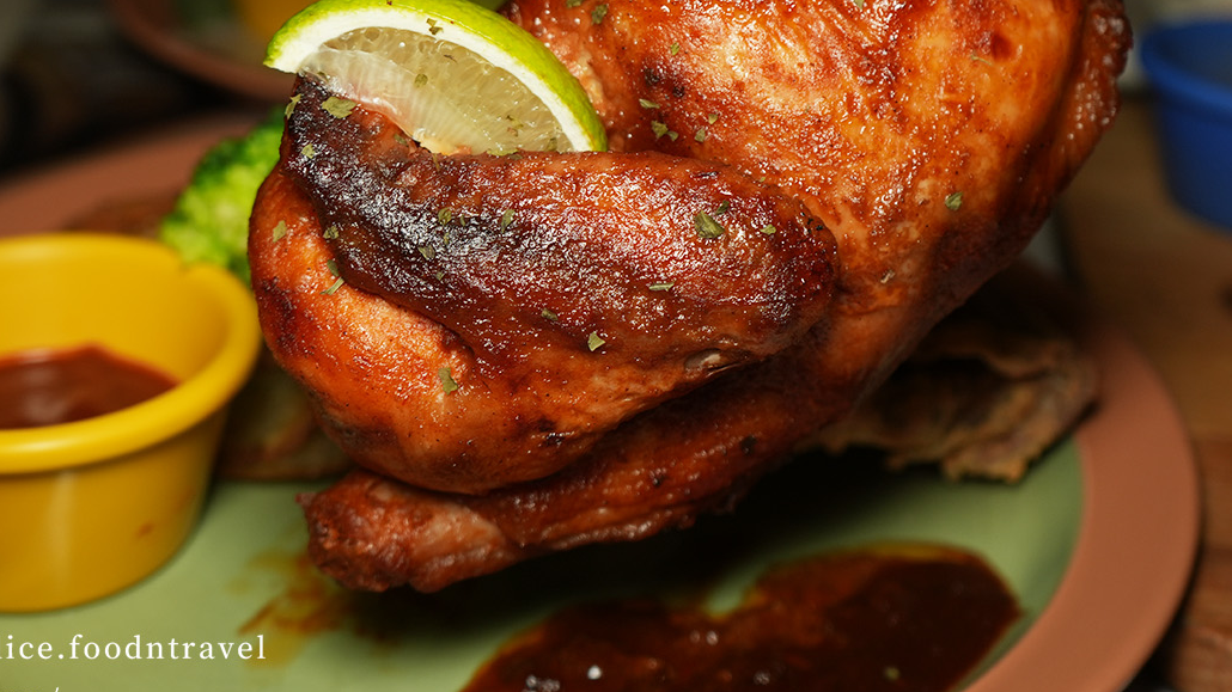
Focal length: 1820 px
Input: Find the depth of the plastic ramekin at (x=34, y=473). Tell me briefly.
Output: Around 0.284 metres.
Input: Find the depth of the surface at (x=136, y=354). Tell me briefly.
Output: Around 0.327 metres.
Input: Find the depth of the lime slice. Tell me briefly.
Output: Around 0.259 metres.
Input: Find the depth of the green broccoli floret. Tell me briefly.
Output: Around 0.328 metres.
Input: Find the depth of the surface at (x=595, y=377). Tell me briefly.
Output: Around 0.254 metres.
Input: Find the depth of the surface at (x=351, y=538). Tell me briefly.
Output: Around 0.266 metres.
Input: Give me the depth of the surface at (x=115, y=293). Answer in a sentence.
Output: That's 0.328 metres.
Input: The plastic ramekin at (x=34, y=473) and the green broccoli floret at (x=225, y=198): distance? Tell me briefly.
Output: Close to 0.063 metres.
